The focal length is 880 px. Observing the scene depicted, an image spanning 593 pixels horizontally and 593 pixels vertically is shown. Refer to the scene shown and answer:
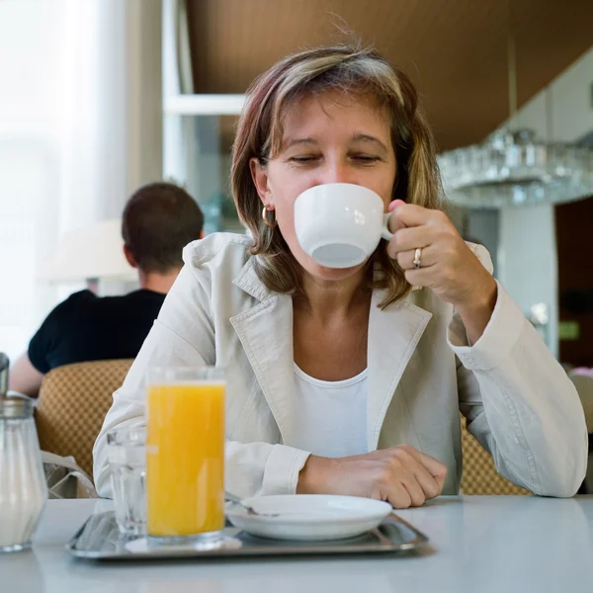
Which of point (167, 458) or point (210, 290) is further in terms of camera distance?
point (210, 290)

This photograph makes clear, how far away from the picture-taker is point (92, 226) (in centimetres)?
316

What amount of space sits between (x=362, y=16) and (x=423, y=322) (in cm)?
554

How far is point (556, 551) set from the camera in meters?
0.70

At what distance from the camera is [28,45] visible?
4289mm

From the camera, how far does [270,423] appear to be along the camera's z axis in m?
1.26

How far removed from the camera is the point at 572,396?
42.3 inches

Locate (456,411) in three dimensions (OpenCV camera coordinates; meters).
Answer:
(0.23, 0.17, 1.28)

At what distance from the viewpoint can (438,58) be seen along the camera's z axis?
23.6ft

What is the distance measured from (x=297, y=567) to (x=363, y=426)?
642 mm

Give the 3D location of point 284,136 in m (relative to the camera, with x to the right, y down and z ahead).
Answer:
(-0.02, -0.23, 1.24)

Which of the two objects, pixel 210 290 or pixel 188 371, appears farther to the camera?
pixel 210 290

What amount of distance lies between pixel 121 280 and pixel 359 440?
2.37 metres

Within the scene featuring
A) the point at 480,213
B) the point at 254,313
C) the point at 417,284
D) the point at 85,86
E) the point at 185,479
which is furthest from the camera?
the point at 480,213

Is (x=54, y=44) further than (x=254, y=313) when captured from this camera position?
Yes

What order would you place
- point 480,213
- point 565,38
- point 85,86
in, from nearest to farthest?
1. point 85,86
2. point 565,38
3. point 480,213

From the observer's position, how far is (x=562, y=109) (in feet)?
25.5

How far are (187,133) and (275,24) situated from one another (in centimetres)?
111

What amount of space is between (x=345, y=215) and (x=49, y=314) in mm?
1556

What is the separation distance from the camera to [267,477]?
1033 millimetres

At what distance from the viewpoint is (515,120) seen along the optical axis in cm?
880

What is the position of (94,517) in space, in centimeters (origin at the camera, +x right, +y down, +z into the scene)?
(-19, 20, 82)

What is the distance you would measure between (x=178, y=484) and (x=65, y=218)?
3.65m
